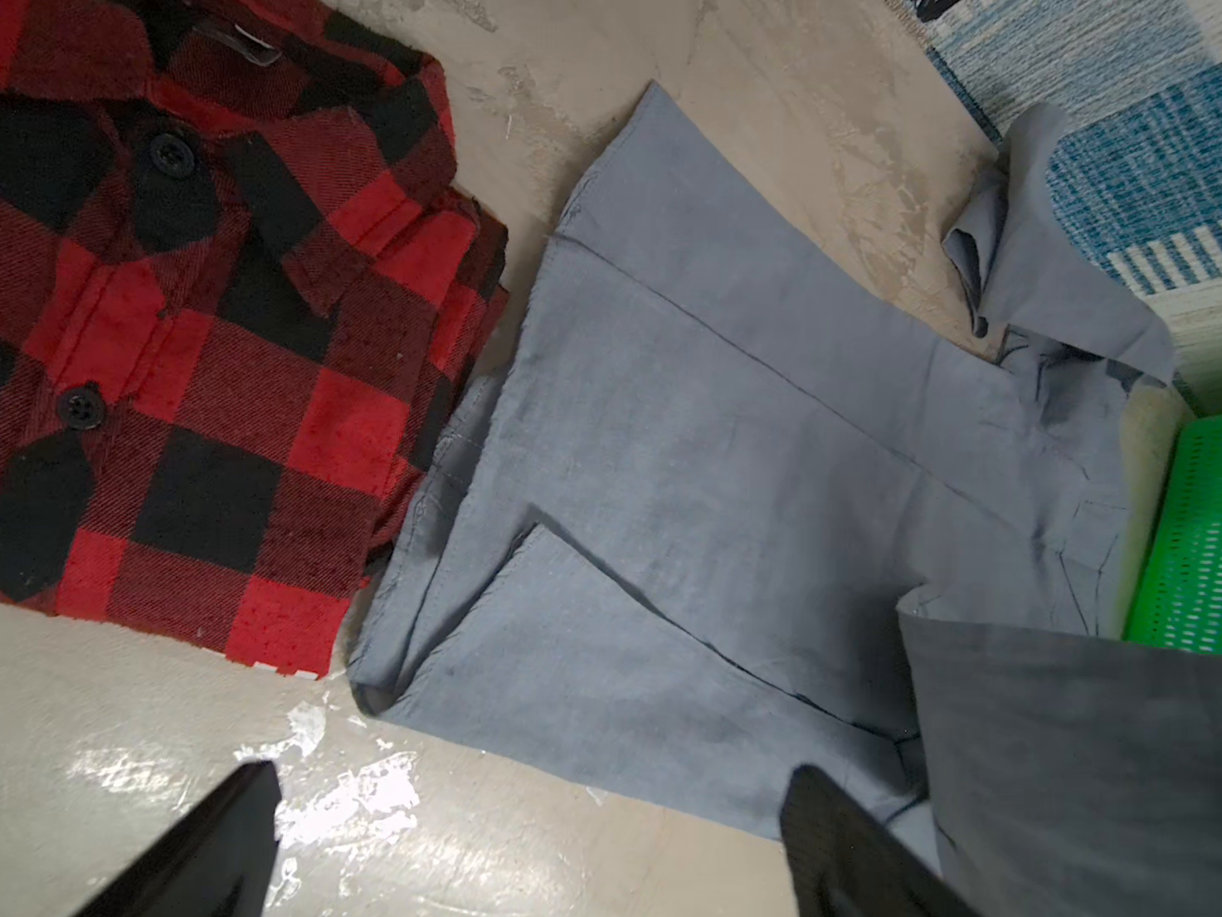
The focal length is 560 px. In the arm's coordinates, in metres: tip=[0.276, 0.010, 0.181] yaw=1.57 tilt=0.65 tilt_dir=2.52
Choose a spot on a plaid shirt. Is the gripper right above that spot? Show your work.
Plaid shirt: pixel (132, 260)
Where the gripper would land: (376, 629)
Offset right in the picture: about -0.082 m
Offset up in the picture: about 0.122 m
Picture right, in the arm's axes = (cos(yaw), sin(yaw)) = (cos(1.57), sin(1.57)) = (0.001, 1.000)
Picture up, in the arm's axes = (-sin(yaw), cos(yaw)) = (-1.000, 0.001)
Move = offset right * picture right + offset up * picture up = -0.082 * (0.001, 1.000) + 0.122 * (-1.000, 0.001) = (-0.122, -0.082) m
Goal = tip + move = (0.276, 0.010) + (-0.122, -0.082) = (0.154, -0.072) m
Distance to move = sqrt((-0.122)^2 + (-0.082)^2) = 0.147 m
Lined up (within 0.02 m)? 0.147 >= 0.02, so no
